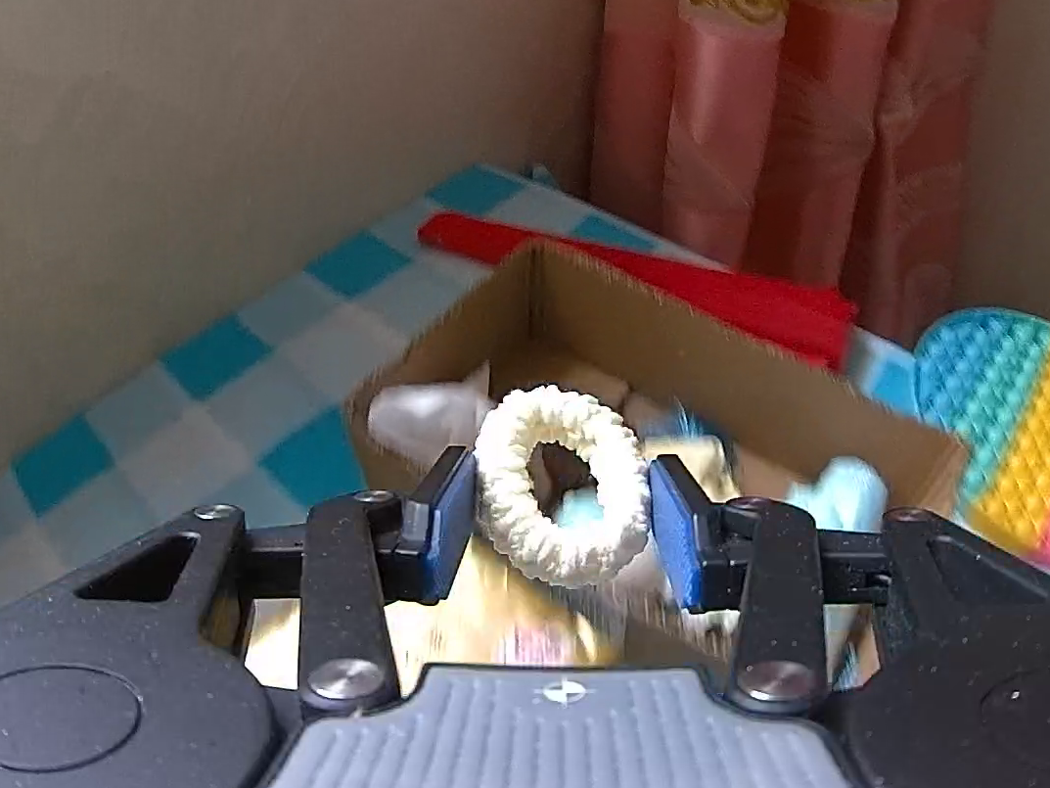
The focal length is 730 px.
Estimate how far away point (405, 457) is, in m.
0.260
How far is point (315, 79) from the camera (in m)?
0.398
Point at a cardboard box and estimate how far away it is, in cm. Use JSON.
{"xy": [553, 314], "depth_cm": 37.3}
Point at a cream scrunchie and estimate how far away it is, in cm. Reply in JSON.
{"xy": [586, 553], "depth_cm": 12.9}
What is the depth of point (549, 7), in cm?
54.4
